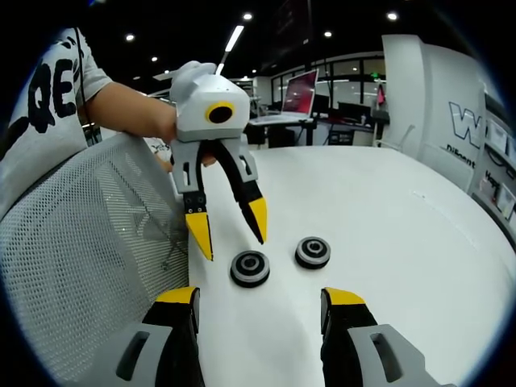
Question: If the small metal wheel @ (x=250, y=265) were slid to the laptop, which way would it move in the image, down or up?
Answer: up

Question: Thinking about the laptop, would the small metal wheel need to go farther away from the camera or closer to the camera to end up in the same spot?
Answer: farther

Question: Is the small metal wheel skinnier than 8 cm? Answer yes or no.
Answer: yes

